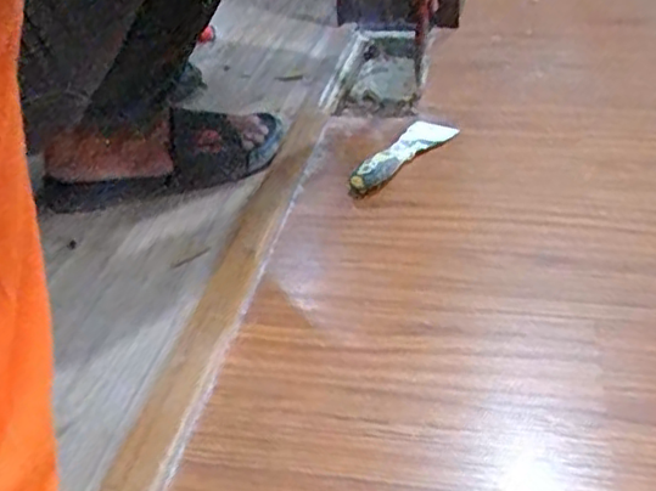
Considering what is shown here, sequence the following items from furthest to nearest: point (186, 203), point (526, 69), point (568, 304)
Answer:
point (526, 69)
point (186, 203)
point (568, 304)

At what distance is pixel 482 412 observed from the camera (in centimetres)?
57.0

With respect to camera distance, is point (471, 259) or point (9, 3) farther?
point (471, 259)

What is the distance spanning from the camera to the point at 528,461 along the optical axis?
52.9cm

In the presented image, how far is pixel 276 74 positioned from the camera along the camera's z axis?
1143 millimetres

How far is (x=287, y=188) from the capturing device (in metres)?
0.847

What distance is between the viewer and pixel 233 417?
1.903 ft

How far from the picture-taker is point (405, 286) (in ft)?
2.251

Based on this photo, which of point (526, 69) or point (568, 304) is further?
point (526, 69)

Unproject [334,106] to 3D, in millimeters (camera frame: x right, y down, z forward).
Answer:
(9, -194, 1052)

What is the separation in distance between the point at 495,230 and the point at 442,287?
11.2 cm

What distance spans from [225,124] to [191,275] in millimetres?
244

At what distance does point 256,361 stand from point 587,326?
0.921 feet

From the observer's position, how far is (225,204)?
86.0 cm

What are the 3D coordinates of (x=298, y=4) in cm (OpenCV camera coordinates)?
(-5.2, -43.4, 136.2)

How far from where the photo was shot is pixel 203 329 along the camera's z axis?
0.659m

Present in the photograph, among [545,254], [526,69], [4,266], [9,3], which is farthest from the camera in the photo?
[526,69]

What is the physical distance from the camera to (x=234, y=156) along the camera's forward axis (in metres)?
0.900

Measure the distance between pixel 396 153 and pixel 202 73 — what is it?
0.418 m

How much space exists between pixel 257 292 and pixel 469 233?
225 mm

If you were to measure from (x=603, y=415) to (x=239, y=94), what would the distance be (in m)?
0.751

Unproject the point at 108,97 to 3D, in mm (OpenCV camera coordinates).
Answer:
(-238, -161, 831)

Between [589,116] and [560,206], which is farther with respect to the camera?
[589,116]
